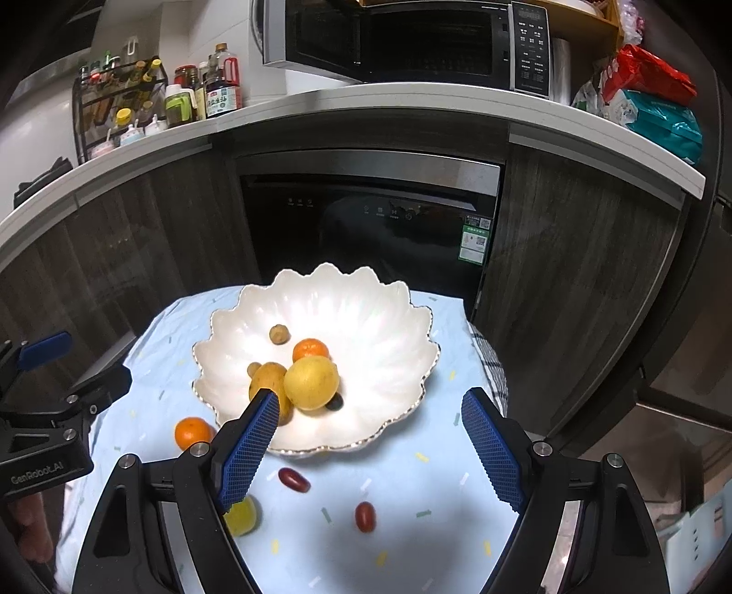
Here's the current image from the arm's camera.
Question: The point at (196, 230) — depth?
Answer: 578 mm

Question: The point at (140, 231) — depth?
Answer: 437 mm

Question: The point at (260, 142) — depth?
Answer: 501 mm

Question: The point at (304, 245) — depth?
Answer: 627 mm

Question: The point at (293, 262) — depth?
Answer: 683 mm

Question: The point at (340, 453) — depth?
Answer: 264 mm

